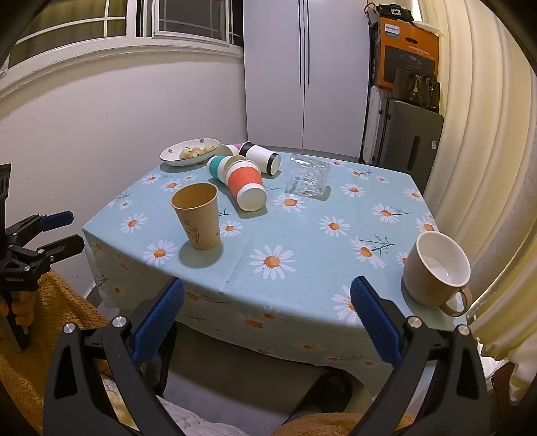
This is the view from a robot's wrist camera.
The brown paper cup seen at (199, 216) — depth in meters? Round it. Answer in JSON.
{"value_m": 0.27}
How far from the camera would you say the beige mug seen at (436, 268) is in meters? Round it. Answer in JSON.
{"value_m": 0.23}
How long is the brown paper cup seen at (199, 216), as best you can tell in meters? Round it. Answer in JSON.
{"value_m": 0.10}
